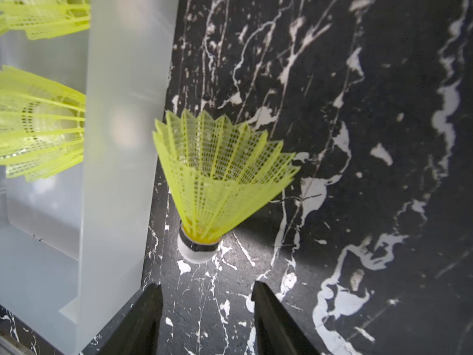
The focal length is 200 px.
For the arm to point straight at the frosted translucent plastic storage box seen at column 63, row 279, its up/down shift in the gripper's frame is 5.2 cm down.
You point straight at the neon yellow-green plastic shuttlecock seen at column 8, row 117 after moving 11.0 cm to the left and 6.8 cm up.
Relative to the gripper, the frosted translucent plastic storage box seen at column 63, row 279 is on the left.
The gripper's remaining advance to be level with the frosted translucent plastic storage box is 4.8 cm.
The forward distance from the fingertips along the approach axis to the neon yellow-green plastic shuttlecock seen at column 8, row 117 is 4.8 cm.
